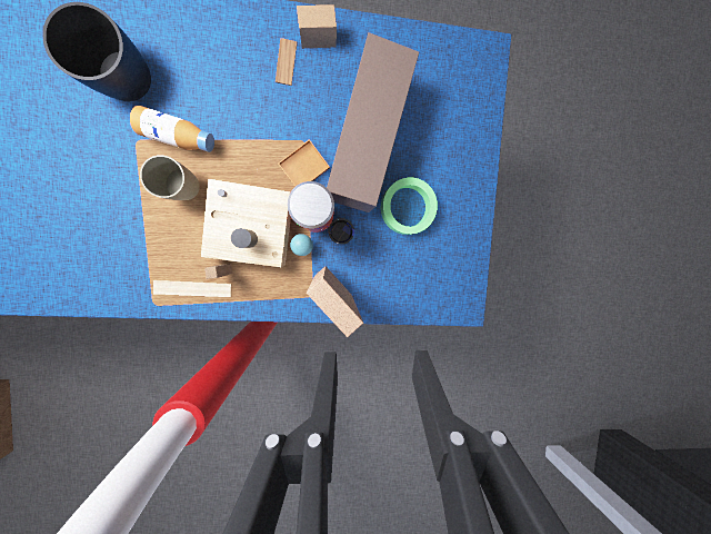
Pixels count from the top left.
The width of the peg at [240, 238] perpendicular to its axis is 3.1 cm.
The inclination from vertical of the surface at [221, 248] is 90 degrees.
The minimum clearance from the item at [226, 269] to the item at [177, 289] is 1.6 cm.
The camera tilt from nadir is 7 degrees.
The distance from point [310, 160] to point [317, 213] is 16.3 cm.
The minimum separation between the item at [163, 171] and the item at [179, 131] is 2.7 cm.
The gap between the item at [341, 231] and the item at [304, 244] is 3.2 cm.
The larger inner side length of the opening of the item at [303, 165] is 6.8 cm.
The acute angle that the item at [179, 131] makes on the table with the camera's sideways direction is 16 degrees.
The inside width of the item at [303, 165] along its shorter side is 5.6 cm.
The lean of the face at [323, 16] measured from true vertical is 90 degrees.
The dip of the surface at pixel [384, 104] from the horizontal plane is 0 degrees.
